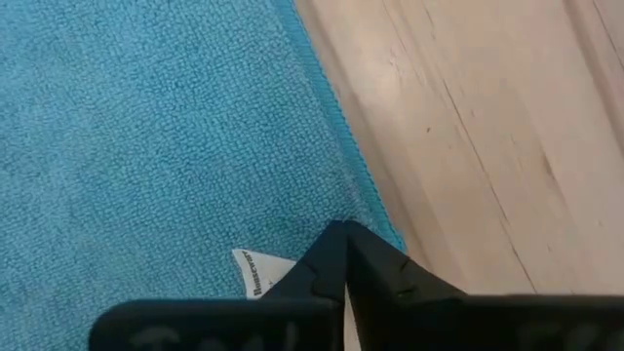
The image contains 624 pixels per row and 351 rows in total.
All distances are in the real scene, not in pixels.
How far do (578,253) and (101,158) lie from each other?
0.567 feet

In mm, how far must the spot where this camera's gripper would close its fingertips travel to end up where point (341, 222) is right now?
8

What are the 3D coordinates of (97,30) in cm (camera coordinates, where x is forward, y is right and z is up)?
(10.8, -7.4, 5.1)

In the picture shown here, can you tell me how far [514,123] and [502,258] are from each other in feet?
0.157

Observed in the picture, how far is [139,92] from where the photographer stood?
4.30 inches

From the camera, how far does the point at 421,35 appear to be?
4.24 inches

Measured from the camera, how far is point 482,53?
0.108m

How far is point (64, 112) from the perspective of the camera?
0.111 m

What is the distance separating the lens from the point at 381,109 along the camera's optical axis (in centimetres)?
11.0

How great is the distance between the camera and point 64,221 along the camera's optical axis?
11.4cm

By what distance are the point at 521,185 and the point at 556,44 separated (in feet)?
0.163

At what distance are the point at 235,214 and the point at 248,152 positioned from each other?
22mm

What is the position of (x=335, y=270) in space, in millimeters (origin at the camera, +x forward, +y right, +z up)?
(69, 5, -20)

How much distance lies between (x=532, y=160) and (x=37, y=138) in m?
0.176

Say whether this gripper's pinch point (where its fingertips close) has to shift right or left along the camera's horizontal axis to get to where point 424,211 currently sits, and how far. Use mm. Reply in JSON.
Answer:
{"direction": "right", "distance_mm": 29}

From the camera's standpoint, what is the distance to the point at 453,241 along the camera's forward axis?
0.112 metres

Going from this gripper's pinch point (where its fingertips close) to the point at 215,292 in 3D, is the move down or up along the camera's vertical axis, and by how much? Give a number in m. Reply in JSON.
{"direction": "down", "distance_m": 0.023}

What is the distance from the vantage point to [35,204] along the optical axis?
0.113 m

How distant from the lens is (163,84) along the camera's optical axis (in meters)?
0.109

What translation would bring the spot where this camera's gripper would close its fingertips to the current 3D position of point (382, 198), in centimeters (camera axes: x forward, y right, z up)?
(0.2, 1.4, 1.1)

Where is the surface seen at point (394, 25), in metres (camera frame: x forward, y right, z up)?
(0.108, 0.028, 0.052)

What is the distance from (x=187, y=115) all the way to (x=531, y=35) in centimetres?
12.2
